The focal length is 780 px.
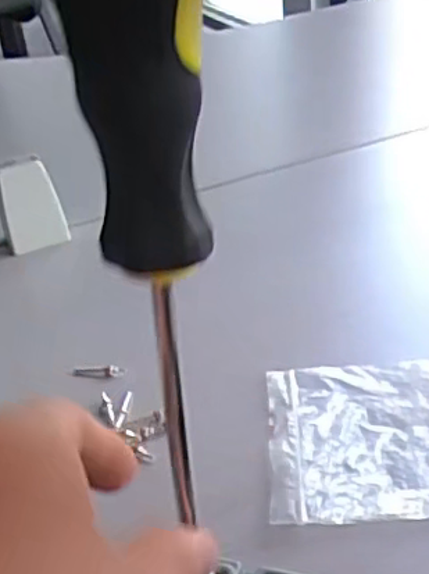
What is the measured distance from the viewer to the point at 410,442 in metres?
0.36

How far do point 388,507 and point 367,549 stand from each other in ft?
0.08

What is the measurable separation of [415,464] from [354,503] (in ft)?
0.13

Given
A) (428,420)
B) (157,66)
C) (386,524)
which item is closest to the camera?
(157,66)

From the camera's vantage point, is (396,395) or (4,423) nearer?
(4,423)

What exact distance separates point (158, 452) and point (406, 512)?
0.403 ft

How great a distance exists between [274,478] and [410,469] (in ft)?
0.21

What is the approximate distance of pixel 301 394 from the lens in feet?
1.31

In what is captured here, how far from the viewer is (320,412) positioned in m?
0.39

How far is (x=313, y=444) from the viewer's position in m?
0.37

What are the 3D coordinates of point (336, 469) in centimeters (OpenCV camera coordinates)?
(5.7, 8.4, 35.4)

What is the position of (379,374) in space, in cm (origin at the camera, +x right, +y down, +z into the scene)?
(8.8, 4.7, 41.0)

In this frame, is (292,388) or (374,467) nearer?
(374,467)

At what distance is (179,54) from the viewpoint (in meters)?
0.15

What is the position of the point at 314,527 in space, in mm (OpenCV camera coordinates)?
(42, 102, 322)

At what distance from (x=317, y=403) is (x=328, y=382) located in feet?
0.07

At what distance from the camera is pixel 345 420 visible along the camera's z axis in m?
0.38

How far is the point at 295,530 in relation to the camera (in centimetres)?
32.2

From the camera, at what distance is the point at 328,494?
33.9 cm

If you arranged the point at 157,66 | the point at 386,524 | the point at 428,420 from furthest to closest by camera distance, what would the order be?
the point at 428,420 → the point at 386,524 → the point at 157,66

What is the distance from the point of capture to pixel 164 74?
152 millimetres
